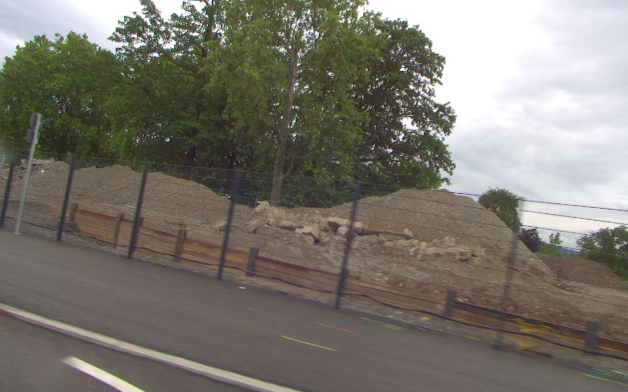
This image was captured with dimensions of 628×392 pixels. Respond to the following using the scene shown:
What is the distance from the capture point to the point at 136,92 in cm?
3900

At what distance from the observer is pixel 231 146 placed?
132ft

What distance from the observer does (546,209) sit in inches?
243

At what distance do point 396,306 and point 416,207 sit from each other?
52.7 ft

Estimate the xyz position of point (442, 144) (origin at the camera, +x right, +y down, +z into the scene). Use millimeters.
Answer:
(12743, -4926, 44994)

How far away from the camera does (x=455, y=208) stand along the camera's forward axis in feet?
87.2

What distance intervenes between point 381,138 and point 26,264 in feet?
137

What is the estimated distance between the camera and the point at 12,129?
68433 mm

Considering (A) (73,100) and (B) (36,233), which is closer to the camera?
(B) (36,233)

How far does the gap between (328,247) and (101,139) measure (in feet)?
212

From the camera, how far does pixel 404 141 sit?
47.8 metres

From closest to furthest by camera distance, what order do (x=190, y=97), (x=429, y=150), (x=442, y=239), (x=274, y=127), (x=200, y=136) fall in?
(x=442, y=239) < (x=274, y=127) < (x=200, y=136) < (x=429, y=150) < (x=190, y=97)

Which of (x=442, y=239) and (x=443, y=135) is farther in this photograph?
(x=443, y=135)

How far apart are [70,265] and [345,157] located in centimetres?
2695

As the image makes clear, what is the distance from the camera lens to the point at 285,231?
75.2ft

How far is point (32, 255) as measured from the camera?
833 cm

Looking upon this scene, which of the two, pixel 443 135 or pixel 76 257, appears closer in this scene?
pixel 76 257

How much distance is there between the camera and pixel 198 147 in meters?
45.9

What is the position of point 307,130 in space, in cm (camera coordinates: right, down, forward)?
(-48, -452, 3259)

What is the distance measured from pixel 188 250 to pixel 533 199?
31.8 feet

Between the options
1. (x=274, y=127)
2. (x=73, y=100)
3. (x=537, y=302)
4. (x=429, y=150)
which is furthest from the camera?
(x=73, y=100)

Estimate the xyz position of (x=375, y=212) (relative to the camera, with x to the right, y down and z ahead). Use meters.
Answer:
(3.52, 0.92, 25.76)

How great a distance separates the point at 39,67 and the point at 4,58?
6.12 m
